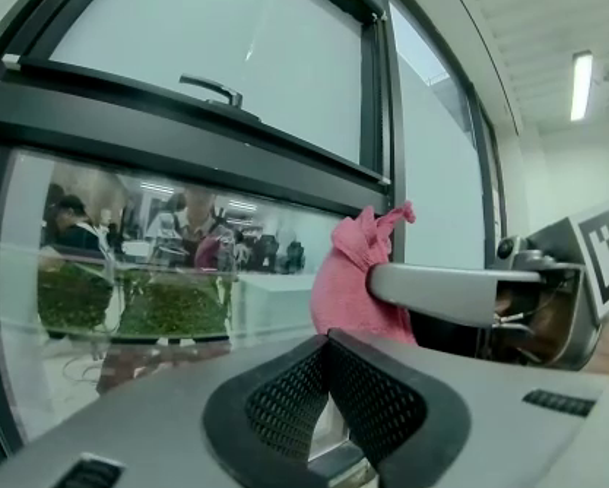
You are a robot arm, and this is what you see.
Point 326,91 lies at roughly 0.513 m from the camera.
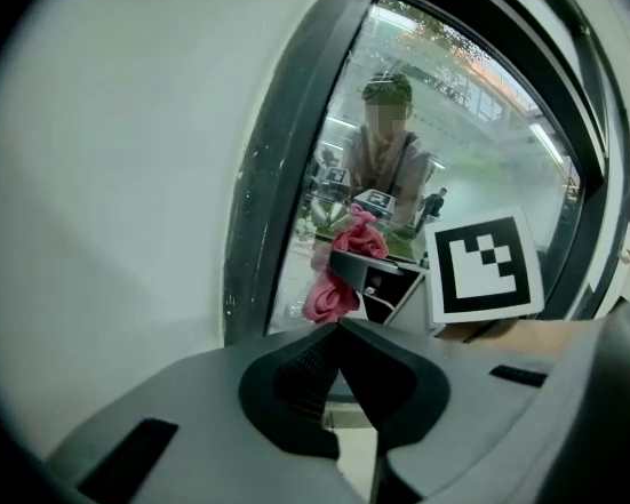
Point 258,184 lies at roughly 0.132 m from the camera.
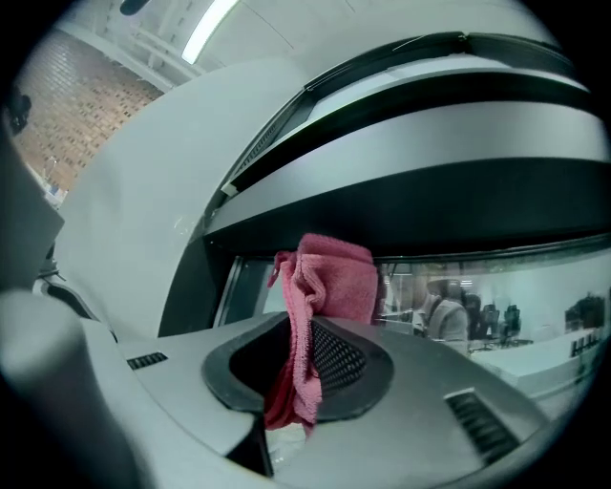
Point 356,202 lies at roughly 0.074 m from the camera.
